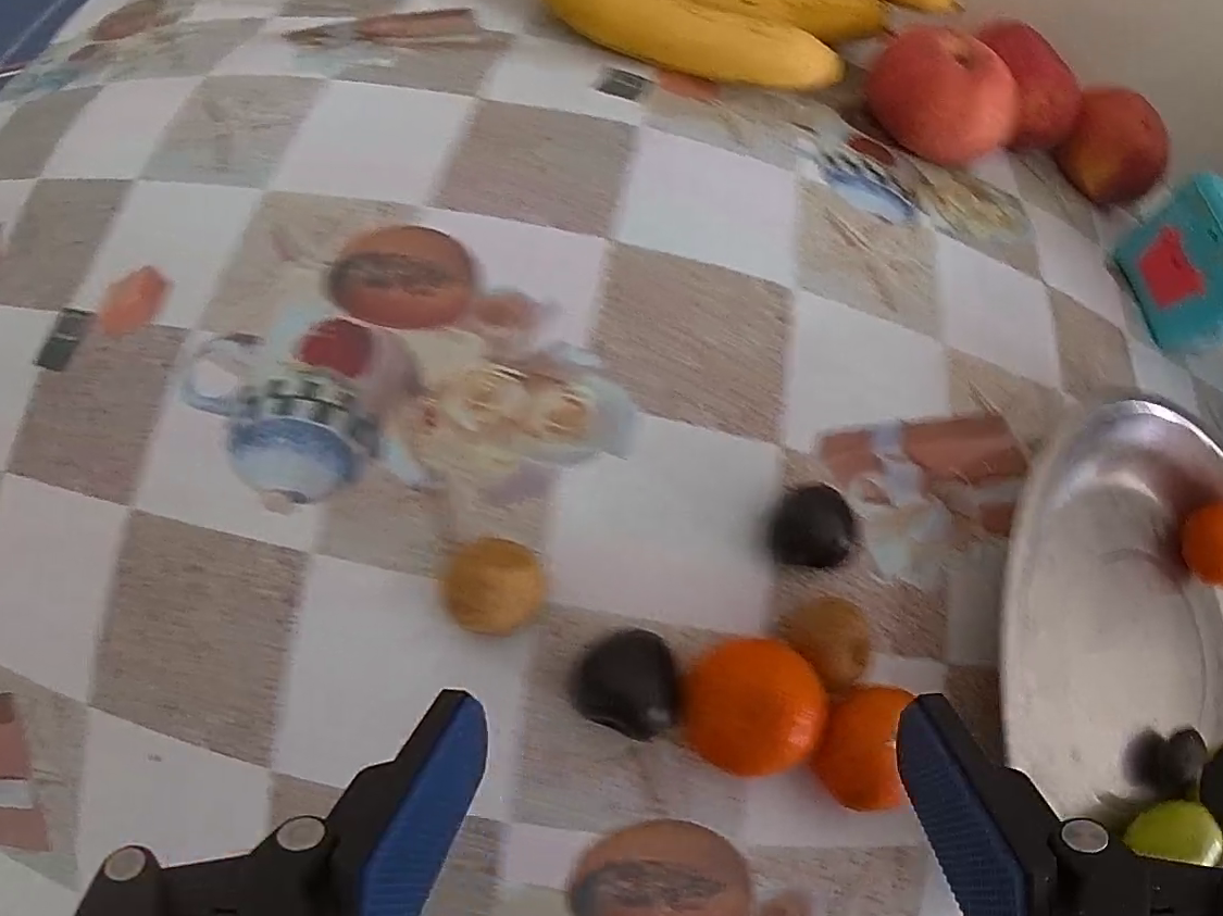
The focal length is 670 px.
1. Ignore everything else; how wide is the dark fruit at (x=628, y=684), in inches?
1.1 inches
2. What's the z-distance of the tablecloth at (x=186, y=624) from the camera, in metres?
0.149 metres
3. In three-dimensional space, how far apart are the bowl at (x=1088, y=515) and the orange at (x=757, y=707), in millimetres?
178 millimetres
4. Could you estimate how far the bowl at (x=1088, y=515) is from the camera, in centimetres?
24.2 centimetres
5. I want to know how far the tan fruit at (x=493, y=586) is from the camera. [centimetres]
15.7 centimetres
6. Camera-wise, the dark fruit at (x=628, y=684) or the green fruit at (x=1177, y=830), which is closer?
the dark fruit
